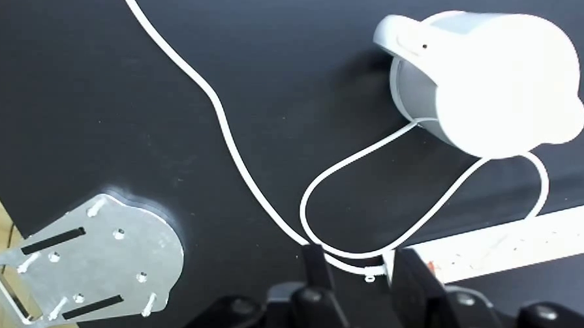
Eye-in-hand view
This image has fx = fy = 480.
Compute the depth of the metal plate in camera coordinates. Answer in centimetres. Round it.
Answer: 66 cm
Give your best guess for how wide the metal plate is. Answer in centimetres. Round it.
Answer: 17 cm
